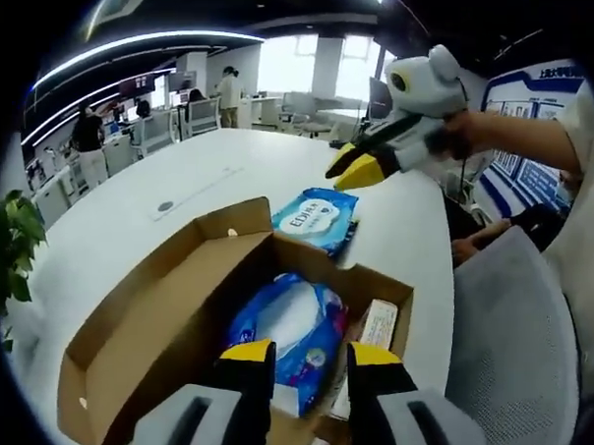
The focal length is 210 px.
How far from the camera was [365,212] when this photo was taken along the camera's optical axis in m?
0.417

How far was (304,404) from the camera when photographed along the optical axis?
0.127 meters

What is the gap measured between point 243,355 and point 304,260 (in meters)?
0.135

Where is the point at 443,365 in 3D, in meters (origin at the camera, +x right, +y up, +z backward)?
(0.180, -0.173, -0.162)

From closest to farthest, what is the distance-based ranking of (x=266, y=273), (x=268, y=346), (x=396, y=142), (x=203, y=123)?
(x=268, y=346) → (x=396, y=142) → (x=266, y=273) → (x=203, y=123)

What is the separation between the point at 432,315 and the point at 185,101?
3.881 metres

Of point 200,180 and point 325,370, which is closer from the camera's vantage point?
point 325,370

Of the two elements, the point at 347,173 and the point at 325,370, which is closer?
the point at 325,370

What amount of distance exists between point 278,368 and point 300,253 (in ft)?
0.366

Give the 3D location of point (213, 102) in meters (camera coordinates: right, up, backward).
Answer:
(-1.220, 1.766, -2.474)

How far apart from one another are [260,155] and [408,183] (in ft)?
1.607

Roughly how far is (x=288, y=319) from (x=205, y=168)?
0.561 metres

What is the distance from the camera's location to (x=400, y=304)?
17.2 centimetres

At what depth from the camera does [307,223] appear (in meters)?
0.308

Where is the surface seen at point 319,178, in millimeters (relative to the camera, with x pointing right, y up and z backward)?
(57, 117, -536)

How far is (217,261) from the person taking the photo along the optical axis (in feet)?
0.664

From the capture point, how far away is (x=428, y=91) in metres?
0.138

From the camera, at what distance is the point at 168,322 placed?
134mm

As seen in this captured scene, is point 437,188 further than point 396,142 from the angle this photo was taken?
Yes

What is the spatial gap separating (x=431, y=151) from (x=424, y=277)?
8.35 inches

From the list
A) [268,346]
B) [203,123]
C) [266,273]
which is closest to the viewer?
[268,346]

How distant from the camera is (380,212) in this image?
16.67 inches

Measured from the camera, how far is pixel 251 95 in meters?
3.991
